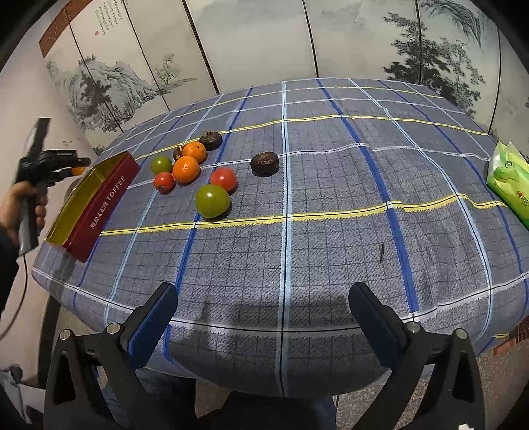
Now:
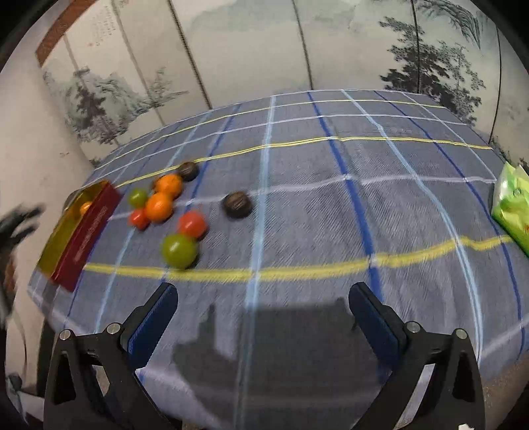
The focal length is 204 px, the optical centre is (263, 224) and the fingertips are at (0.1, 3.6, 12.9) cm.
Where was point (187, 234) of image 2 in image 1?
[220, 186]
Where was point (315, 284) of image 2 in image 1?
[343, 223]
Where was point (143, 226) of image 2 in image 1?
[169, 187]
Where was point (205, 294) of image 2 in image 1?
[239, 239]
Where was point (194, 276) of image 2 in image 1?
[227, 223]
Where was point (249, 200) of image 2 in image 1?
[276, 159]
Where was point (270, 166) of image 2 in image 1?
[290, 136]
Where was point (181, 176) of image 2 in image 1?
[204, 144]
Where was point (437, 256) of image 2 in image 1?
[443, 208]
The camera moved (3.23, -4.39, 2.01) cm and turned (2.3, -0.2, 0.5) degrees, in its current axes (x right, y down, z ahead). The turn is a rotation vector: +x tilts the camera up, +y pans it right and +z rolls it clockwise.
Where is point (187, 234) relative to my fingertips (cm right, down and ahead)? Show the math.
Match in image 1: (220, 186)
Lens distortion: small
Corrected for the turn = (220, 186) rotated by (-2.3, 0.2, -0.5) degrees = (221, 195)
Parallax in y = 195 − 234 = -39 px
Pixels from centre = 195 − 224 = -29 px
Depth = (focal length × move down − pixels from centre × move ahead) ÷ parallax = (204 × (-4.39) − (-29) × 2.01) ÷ (-39) = (-895.56 − (-58.29)) ÷ (-39) = -837.27 ÷ (-39) = 21.5 cm
Right of the camera ≈ -8.4 cm
Down from the camera ≈ 1.1 cm
Offset = (right, down, depth) − fingertips = (-8.4, 1.1, 21.5) − (0.1, 3.6, 12.9) = (-8.5, -2.5, 8.6) cm
Between the fingers? no
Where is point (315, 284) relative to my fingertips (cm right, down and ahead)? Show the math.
Match in image 1: (343, 223)
Lens distortion: small
Corrected for the turn = (343, 223) rotated by (-2.3, 0.2, -0.5) degrees = (344, 230)
Parallax in y = 230 − 284 = -54 px
Pixels from centre = 230 − 224 = 6 px
Depth = (focal length × move down − pixels from centre × move ahead) ÷ parallax = (204 × (-4.39) − 6 × 2.01) ÷ (-54) = (-895.56 − 12.06) ÷ (-54) = -907.62 ÷ (-54) = 16.8 cm
Right of the camera ≈ 4.5 cm
Down from the camera ≈ 5.2 cm
Offset = (right, down, depth) − fingertips = (4.5, 5.2, 16.8) − (0.1, 3.6, 12.9) = (4.4, 1.6, 3.9) cm
Between the fingers? no
